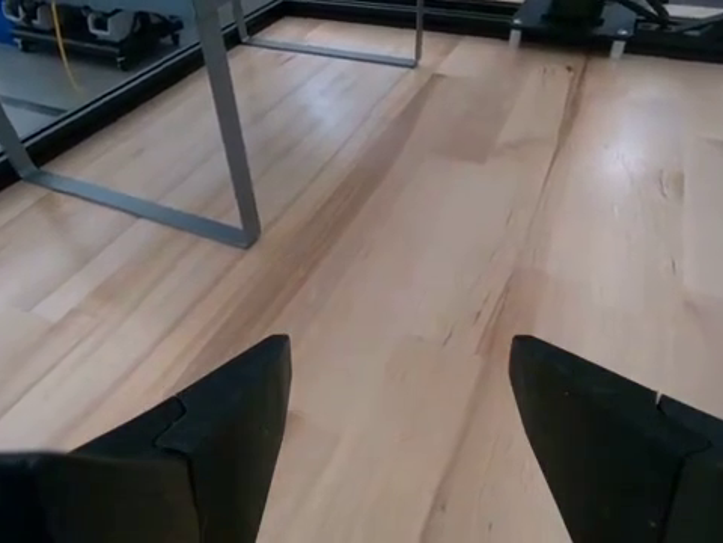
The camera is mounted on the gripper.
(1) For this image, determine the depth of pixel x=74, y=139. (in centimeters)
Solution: 42.7 cm from the camera.
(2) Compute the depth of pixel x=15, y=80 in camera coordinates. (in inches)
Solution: Around 105.6 in.
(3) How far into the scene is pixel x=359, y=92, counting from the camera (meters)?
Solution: 0.478 m.
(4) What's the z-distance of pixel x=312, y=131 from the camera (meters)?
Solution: Its depth is about 0.428 m.
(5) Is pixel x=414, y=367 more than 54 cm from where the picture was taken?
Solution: No.
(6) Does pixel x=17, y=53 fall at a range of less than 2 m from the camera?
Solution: No.
